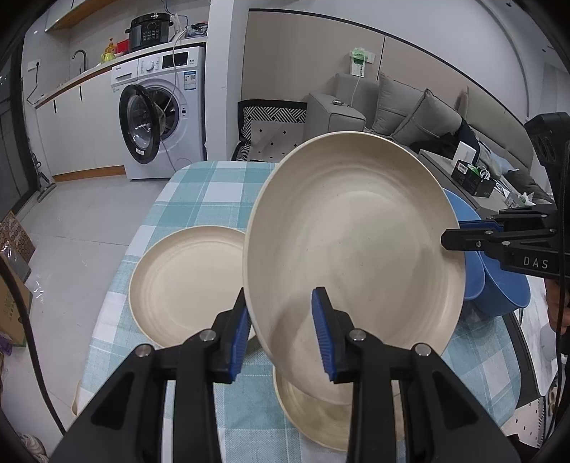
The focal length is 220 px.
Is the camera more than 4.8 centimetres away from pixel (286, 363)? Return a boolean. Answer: true
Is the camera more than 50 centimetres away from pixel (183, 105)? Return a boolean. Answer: true
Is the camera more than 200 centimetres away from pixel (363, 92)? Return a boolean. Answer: false
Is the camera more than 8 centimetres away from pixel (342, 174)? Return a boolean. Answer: true
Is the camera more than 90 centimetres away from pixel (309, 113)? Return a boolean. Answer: true
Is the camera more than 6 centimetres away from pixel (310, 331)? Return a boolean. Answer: true
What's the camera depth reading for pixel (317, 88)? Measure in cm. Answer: Estimated at 143.1 centimetres.
